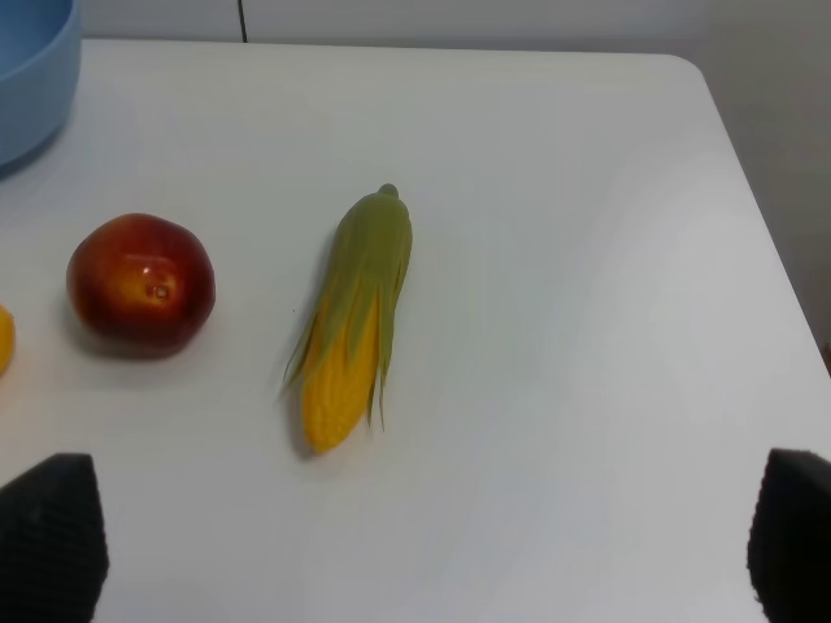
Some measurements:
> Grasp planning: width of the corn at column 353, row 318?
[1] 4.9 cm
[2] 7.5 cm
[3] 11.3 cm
1
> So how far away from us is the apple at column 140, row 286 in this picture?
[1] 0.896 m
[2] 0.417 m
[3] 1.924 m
2
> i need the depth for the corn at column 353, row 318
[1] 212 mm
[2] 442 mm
2
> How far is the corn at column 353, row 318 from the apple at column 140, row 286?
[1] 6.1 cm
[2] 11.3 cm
2
